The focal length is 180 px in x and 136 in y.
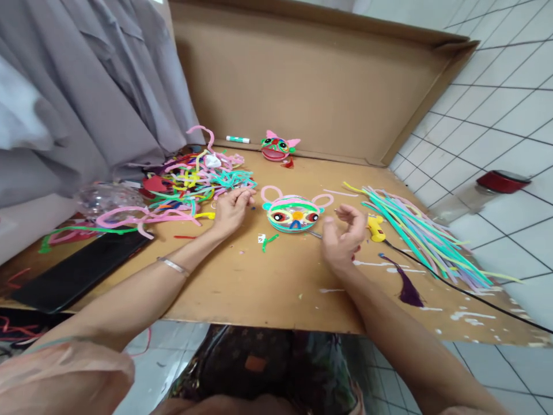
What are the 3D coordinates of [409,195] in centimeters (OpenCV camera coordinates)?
(45.6, -5.5, 61.3)

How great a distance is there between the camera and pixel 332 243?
0.272m

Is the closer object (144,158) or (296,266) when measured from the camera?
(296,266)

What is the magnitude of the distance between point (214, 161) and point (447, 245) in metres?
0.609

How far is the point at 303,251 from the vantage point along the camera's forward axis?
0.368 meters

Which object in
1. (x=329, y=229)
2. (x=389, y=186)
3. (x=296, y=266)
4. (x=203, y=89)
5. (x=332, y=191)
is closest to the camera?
(x=329, y=229)

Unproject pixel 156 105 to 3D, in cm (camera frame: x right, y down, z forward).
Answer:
(-27.1, -30.4, 41.0)

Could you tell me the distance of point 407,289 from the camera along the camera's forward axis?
0.327m

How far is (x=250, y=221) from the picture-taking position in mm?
421

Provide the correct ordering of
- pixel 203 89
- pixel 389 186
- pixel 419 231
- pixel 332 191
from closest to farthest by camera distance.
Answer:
pixel 419 231, pixel 332 191, pixel 389 186, pixel 203 89

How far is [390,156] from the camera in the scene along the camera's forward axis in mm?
800

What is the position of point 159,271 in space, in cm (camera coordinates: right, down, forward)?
(-16.5, 11.9, 25.6)

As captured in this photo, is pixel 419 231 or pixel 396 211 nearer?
pixel 419 231

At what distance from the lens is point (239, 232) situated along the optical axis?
392 millimetres

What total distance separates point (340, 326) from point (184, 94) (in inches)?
30.57

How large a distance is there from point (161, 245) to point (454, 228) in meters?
0.702

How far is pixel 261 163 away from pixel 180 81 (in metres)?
0.357

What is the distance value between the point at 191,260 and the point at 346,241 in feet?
0.793

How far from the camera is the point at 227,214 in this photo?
0.326 m

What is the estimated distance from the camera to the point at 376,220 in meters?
0.452

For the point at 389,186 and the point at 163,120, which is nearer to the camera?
the point at 163,120

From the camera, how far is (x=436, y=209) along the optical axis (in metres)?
0.533

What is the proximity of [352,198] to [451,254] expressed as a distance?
28.5cm
